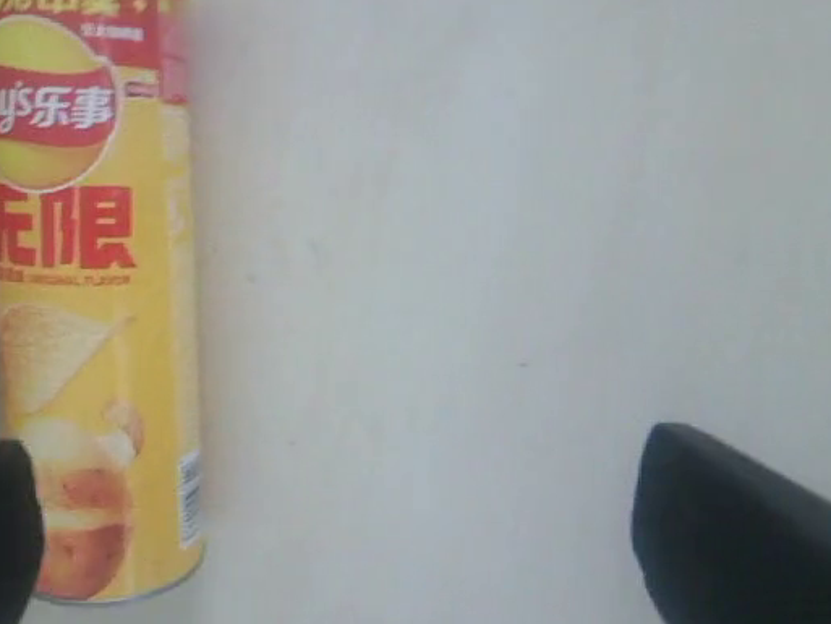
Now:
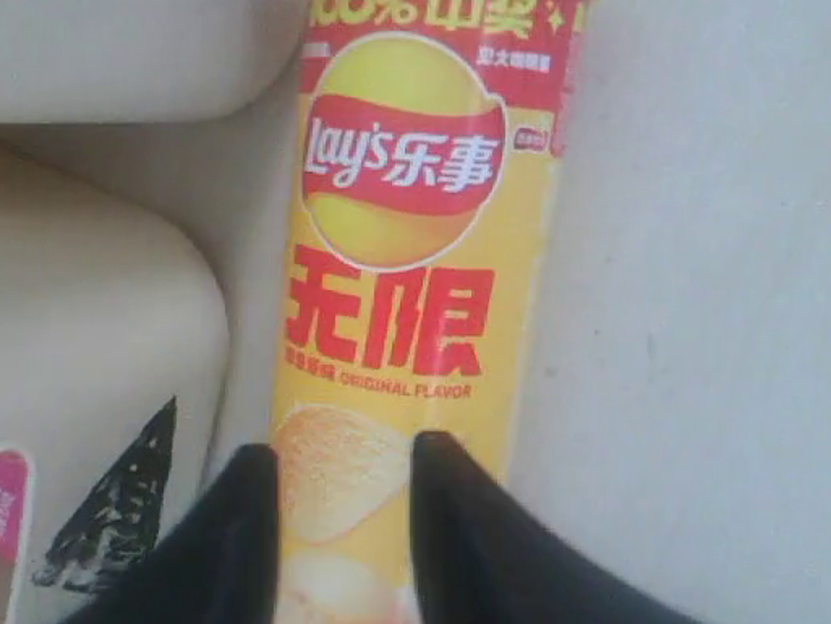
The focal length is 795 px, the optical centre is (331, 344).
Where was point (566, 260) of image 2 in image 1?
[213, 187]
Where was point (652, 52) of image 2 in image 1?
[243, 27]
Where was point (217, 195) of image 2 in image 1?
out of view
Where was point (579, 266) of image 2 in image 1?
[223, 191]
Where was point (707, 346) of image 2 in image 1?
[314, 236]
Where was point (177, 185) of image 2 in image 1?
out of view
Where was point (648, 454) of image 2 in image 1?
[291, 323]
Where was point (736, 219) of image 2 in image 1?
[316, 142]
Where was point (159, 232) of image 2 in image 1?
out of view
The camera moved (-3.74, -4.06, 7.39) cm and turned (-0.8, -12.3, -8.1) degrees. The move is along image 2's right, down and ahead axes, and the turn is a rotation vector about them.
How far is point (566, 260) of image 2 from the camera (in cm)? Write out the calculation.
Match in image 1: (213, 187)
Lens distortion: small
Without the rotation = (213, 187) rotated by (0.8, 12.3, 8.1) degrees = (408, 173)
Parallax in x = 408 − 566 = -158 px
Pixels from centre = 408 − 331 = 77 px
Depth = (focal length × move right − pixels from centre × move ahead) ÷ parallax = (795 × (-3.74) − 77 × 7.39) ÷ (-158) = (-2973.3 − 569.03) ÷ (-158) = -3542.33 ÷ (-158) = 22.4 cm
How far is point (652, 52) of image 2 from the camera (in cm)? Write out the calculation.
Match in image 1: (243, 27)
Lens distortion: small
Without the rotation = (243, 27) rotated by (0.8, 12.3, 8.1) degrees = (461, 15)
Parallax in x = 461 − 652 = -191 px
Pixels from centre = 461 − 331 = 130 px
Depth = (focal length × move right − pixels from centre × move ahead) ÷ parallax = (795 × (-3.74) − 130 × 7.39) ÷ (-191) = (-2973.3 − 960.7) ÷ (-191) = -3934 ÷ (-191) = 20.6 cm
